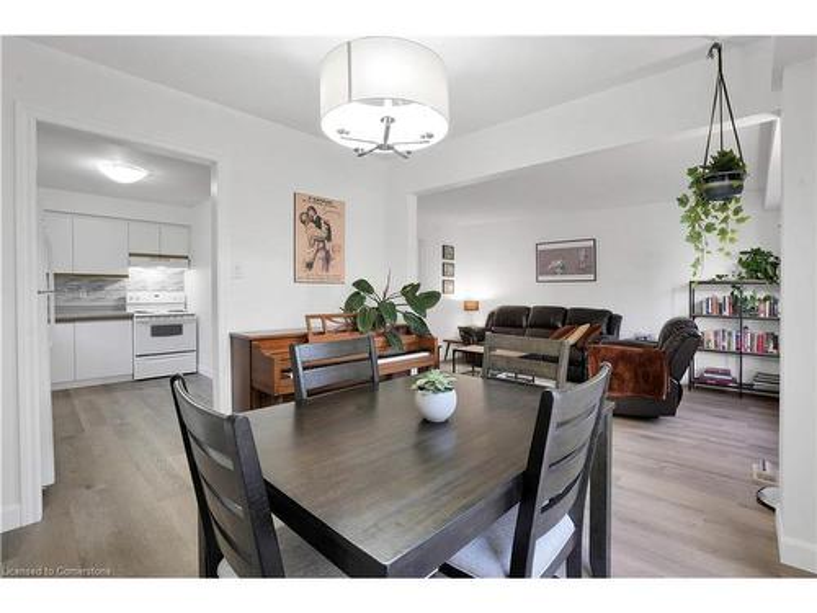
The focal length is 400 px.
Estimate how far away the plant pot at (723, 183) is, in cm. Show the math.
Edge pixels: (701, 184), (743, 184)
Real span: about 18.0 cm
Span in the image = 743 - 701 = 42 px
Depth = focal length * real span / span in the image = 400 * 18.0 / 42 = 171.4 cm
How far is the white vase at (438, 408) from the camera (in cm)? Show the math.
Edge pixels: (415, 403), (457, 403)
Real span: about 13.7 cm
Span in the image = 457 - 415 = 42 px
Depth = focal length * real span / span in the image = 400 * 13.7 / 42 = 130.5 cm
